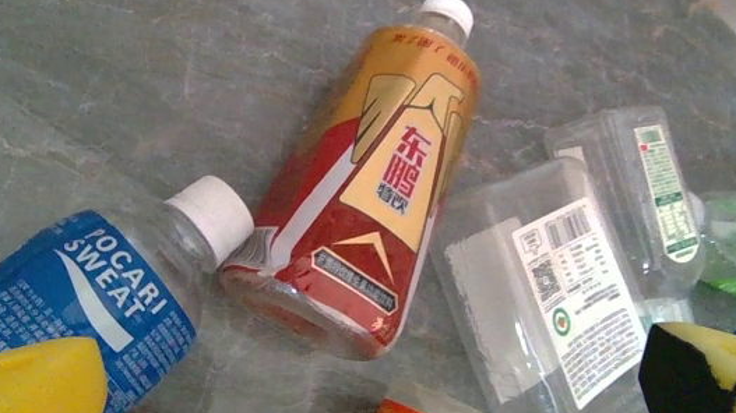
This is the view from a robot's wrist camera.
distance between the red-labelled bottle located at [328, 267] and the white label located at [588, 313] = 14.5cm
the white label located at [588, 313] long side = 8.3cm
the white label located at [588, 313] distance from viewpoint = 26.3cm
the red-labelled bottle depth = 19.1cm
